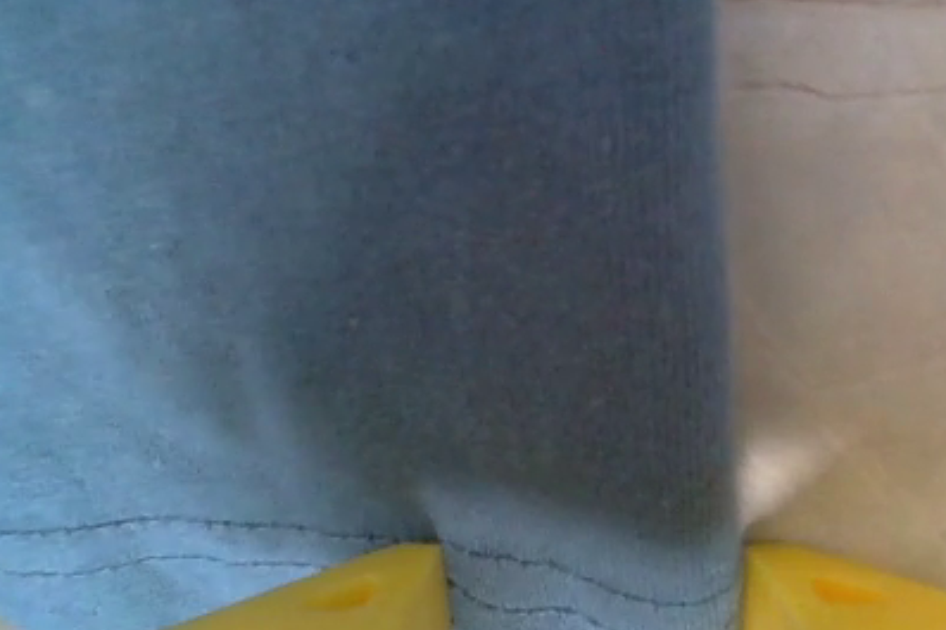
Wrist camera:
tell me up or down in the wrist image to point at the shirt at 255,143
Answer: up
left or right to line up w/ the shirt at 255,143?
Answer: left
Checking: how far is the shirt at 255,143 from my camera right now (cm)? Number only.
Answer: 7.2
